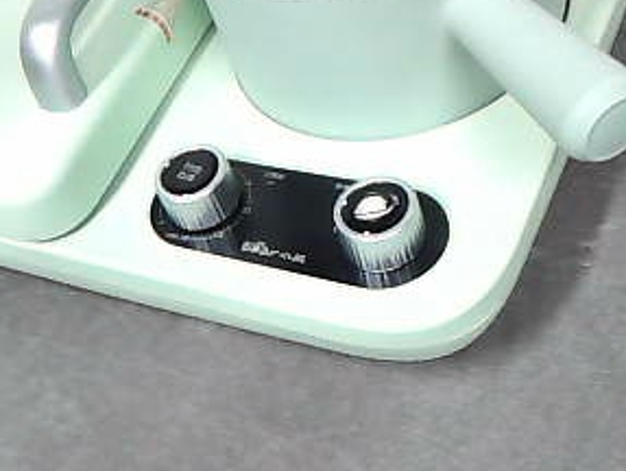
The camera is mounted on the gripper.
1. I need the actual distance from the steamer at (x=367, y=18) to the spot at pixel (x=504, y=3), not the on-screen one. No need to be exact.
5 cm.
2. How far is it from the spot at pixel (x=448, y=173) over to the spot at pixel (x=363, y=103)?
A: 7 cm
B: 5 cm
B
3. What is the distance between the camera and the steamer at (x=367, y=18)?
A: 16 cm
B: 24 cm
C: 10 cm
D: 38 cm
D
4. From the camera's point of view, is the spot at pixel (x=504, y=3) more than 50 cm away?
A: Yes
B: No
B
